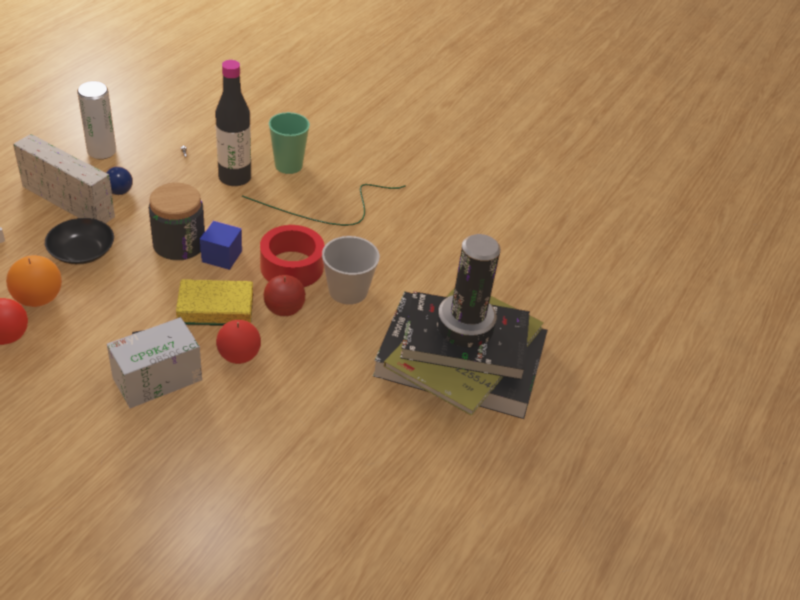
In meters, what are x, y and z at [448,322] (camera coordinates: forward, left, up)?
(1.406, -0.070, -0.032)

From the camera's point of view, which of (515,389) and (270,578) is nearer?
(270,578)

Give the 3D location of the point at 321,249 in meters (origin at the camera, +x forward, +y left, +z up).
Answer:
(1.579, 0.127, 0.082)

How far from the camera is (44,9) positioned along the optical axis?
2.132m

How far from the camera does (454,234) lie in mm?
1711

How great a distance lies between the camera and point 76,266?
1569 mm

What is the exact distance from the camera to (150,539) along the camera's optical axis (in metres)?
1.230

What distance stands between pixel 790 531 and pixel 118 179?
1.190 meters

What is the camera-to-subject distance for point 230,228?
159.2cm

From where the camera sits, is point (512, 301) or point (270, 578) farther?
point (512, 301)

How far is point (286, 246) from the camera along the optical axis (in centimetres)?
162.9

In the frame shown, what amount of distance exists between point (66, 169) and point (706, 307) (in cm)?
108.5

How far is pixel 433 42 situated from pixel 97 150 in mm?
812

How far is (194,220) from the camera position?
155.3 cm

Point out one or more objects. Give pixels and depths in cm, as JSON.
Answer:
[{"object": "book", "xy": [481, 358], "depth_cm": 140.9}, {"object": "bottle", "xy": [233, 129], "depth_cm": 166.6}]

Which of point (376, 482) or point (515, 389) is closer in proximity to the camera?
point (376, 482)

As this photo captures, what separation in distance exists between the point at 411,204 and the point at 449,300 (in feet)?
1.209

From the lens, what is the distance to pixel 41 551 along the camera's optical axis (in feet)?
3.954
